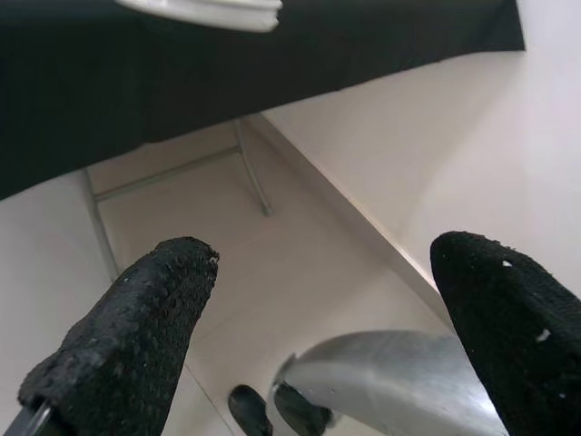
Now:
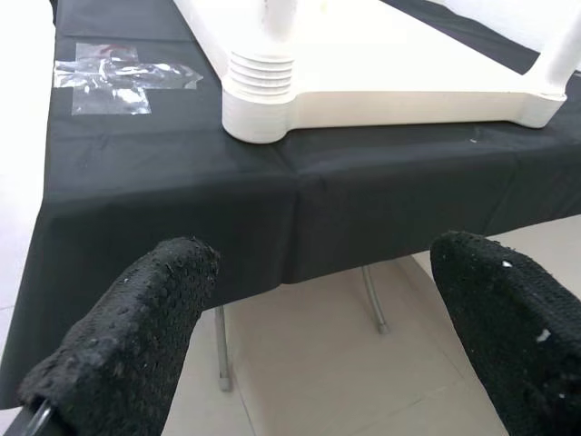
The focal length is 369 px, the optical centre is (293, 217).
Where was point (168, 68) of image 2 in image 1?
out of view
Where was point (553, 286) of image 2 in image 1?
on the gripper
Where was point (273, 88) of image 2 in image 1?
out of view
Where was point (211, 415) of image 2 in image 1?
hidden
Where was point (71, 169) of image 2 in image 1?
out of view
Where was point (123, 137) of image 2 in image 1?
out of view
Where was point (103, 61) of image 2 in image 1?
out of view
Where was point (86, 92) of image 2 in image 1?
out of view
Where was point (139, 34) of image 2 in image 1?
out of view
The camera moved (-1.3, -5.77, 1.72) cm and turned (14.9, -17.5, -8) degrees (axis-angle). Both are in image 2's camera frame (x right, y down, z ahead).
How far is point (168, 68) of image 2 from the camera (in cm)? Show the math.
Same point in image 1: out of view, so can't triangulate
Depth by eye ≈ 34.5 cm
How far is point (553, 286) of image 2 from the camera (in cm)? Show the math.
Same point in image 1: it moves with the camera, so can't triangulate
Depth by eye ≈ 6.8 cm
